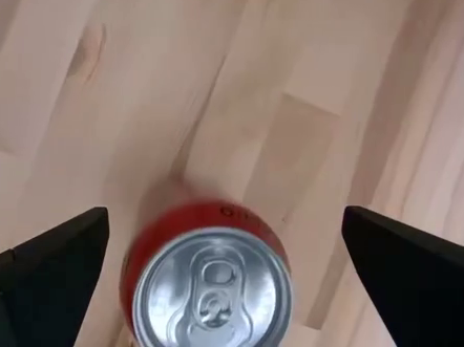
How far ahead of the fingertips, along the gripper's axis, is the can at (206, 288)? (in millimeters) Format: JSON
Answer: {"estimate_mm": 11}
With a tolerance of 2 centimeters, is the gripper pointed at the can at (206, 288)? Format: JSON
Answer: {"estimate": false}
